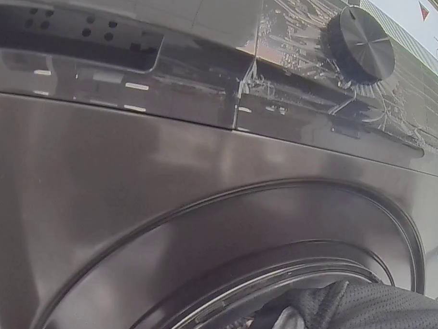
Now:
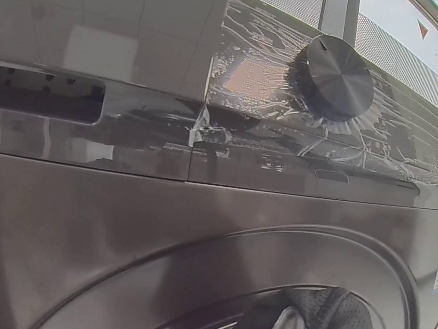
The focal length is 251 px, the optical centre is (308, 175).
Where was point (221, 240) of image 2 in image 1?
[261, 189]
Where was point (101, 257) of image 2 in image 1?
[147, 204]
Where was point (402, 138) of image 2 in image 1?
[416, 106]
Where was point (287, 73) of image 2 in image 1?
[321, 37]
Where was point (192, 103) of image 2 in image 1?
[243, 57]
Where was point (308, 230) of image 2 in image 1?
[336, 185]
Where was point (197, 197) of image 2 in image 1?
[243, 146]
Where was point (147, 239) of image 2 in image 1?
[194, 186]
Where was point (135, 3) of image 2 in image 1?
out of view
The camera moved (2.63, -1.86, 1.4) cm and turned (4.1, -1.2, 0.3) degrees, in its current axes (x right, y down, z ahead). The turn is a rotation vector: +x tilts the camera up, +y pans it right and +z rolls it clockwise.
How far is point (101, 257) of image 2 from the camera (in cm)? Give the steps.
Match in image 1: (147, 204)
Lens distortion: too large to triangulate
Depth ≈ 10.5 cm
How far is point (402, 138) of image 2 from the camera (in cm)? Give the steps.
Match in image 1: (416, 106)
Lens distortion: too large to triangulate
Depth ≈ 21.3 cm
